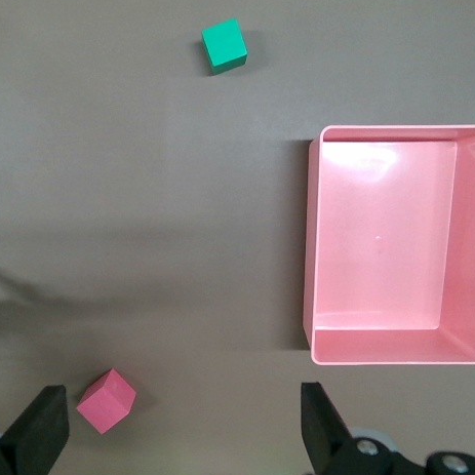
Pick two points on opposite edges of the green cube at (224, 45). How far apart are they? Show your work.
True span ≈ 5.2 cm
Edges: (206, 52), (243, 40)
Span in the image = √((243 − 206)² + (52 − 40)²) = 39 px
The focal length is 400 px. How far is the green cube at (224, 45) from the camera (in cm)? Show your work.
Depth = focal length × true span / span in the image = 400 × 5.2 / 39 = 53.3 cm
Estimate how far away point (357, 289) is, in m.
0.64
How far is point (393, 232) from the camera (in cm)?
61.8
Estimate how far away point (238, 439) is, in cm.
68.9
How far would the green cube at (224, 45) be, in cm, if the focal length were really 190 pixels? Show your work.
Depth = focal length × true span / span in the image = 190 × 5.2 / 39 = 25.3 cm
